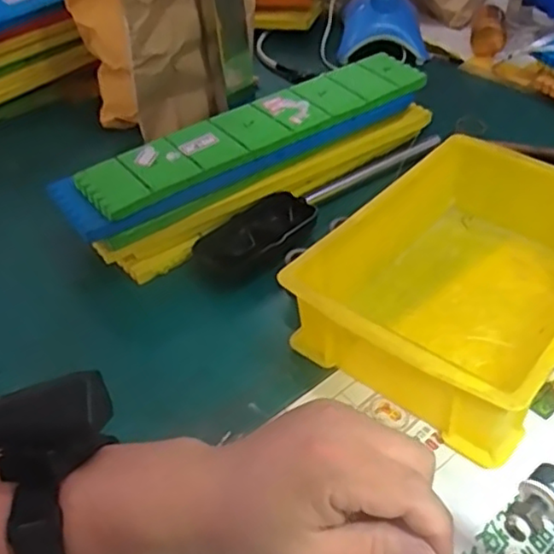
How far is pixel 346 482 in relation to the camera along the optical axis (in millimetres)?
279

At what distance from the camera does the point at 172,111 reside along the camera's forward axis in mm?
636

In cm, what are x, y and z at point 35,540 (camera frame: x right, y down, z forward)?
(-11.7, 12.8, 32.2)

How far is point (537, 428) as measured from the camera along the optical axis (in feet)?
1.364

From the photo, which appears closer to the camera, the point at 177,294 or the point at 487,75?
the point at 177,294

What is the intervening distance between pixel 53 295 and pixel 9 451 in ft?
0.733

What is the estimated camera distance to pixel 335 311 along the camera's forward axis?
0.408m

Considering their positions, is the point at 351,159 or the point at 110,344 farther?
the point at 351,159

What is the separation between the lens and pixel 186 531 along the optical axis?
12.01 inches

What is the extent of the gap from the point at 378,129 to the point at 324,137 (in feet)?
0.236

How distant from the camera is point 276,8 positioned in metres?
0.825

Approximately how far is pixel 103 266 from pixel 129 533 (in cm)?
26.9

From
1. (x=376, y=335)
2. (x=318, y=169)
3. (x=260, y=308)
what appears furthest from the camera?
(x=318, y=169)

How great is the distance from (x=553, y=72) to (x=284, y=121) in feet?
1.250

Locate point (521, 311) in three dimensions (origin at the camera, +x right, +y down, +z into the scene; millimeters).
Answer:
(184, 26, 478)

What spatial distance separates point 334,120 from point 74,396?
0.366 m

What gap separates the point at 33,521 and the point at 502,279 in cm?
37.0

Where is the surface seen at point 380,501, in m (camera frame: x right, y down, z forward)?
(0.045, 0.098, 0.280)

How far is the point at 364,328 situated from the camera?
39.3 centimetres

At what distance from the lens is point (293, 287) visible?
1.414ft

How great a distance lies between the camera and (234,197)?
0.561 meters

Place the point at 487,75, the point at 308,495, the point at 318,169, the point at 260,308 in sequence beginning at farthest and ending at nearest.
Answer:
the point at 487,75
the point at 318,169
the point at 260,308
the point at 308,495

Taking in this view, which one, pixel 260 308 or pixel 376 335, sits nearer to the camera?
pixel 376 335
